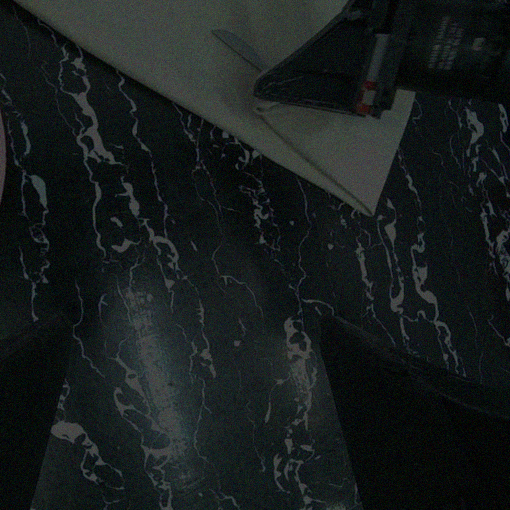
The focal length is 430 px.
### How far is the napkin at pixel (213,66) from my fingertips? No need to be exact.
31 cm

